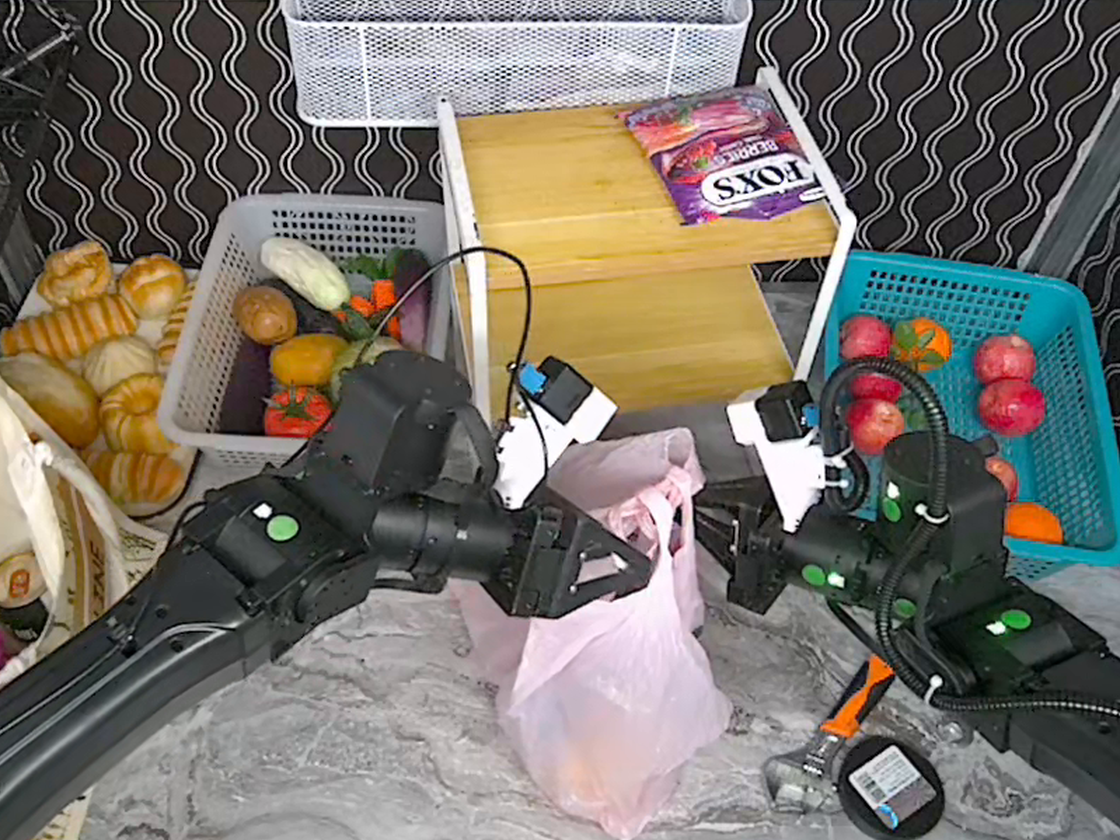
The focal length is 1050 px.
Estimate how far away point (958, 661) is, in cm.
59.4
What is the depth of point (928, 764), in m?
0.865
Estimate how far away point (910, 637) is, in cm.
61.8
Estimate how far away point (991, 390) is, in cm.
107.4
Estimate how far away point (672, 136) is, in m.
0.838
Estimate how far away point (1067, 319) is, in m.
1.081
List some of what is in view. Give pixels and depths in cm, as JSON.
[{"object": "red apple", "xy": [1009, 408], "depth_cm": 105.6}, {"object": "black round tape measure", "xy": [892, 793], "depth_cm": 84.7}, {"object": "orange box cutter", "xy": [850, 711], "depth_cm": 90.1}, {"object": "purple Fox's candy bag", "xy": [724, 157], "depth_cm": 81.8}, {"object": "orange fruit", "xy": [1032, 520], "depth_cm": 96.4}, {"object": "teal plastic fruit basket", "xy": [1005, 361], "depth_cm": 110.2}]
